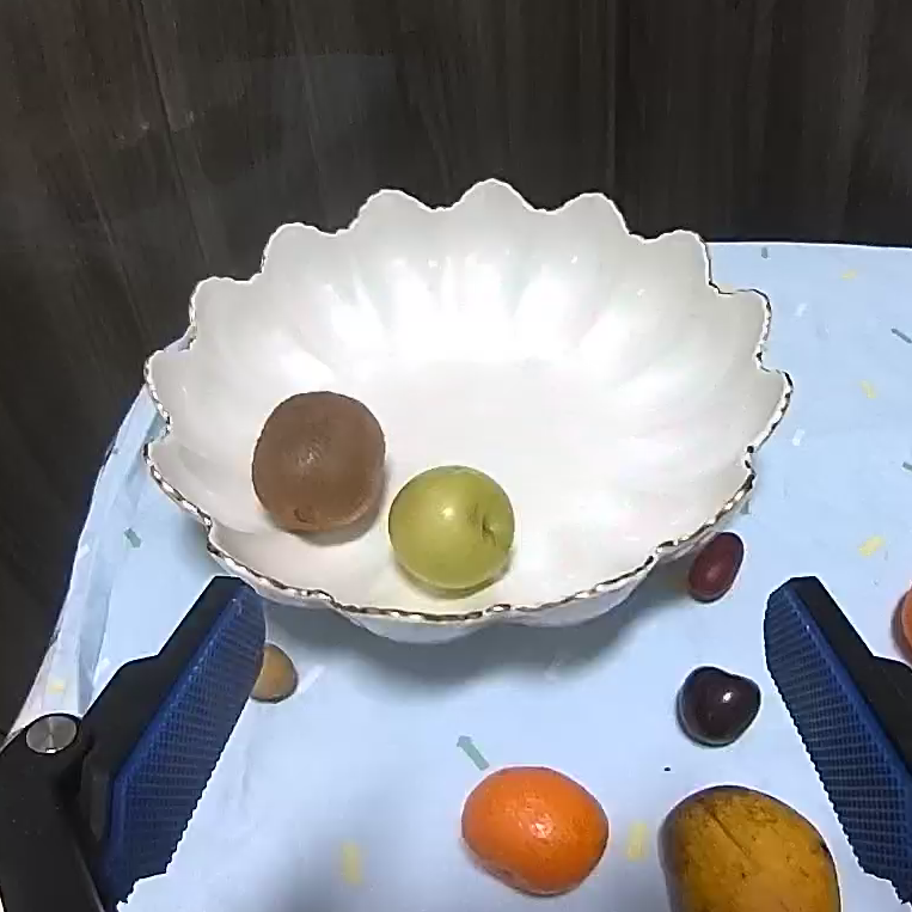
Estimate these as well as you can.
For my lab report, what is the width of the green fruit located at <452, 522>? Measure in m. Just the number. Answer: 0.047
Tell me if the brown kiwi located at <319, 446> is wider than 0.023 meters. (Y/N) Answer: Y
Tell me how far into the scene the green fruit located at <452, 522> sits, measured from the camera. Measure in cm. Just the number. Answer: 26.2
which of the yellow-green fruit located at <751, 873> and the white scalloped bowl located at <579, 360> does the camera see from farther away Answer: white scalloped bowl
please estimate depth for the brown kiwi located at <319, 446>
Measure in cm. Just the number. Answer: 28.6
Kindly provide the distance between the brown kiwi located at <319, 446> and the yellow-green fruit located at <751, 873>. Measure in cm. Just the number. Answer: 22.0
